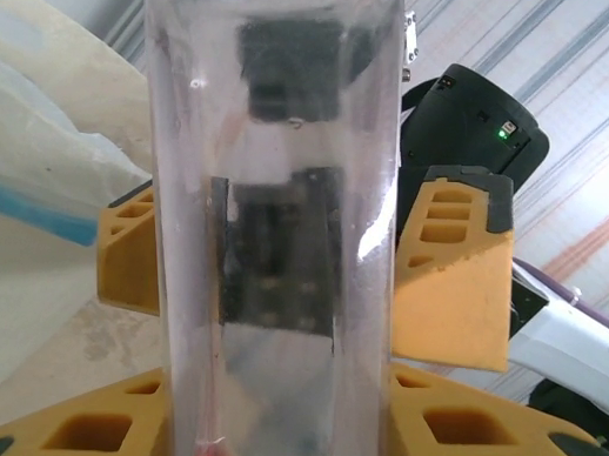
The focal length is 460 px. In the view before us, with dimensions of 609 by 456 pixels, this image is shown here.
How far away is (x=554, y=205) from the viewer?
711 mm

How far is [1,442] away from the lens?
0.06m

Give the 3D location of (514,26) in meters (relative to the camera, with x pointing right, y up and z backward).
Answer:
(0.314, 0.302, -0.694)

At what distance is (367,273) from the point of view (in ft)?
0.23

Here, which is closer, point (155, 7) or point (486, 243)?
point (155, 7)

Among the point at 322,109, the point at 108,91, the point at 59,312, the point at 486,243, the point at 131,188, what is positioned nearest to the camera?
the point at 322,109

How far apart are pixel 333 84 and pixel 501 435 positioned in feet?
0.18

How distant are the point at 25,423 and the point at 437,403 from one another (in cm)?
6.3

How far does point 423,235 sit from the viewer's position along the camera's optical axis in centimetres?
11.9

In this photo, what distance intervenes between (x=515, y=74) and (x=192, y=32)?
74.6 cm

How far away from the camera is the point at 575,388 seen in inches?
14.67

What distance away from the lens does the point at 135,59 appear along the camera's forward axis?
784mm

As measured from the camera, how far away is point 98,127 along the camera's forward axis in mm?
498

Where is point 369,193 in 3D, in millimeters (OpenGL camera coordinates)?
(9, 5, -68)

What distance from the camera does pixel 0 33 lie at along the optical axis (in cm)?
40.1

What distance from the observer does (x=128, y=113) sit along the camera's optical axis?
494 mm

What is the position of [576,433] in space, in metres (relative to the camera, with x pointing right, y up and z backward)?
(0.037, -0.028, -0.065)

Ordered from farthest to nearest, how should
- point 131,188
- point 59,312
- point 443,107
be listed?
point 59,312
point 131,188
point 443,107

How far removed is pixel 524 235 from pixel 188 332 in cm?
74.4

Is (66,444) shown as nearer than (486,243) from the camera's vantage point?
Yes

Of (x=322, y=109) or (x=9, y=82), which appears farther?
(x=9, y=82)

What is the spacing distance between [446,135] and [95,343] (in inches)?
20.46

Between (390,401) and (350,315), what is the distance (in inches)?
0.67
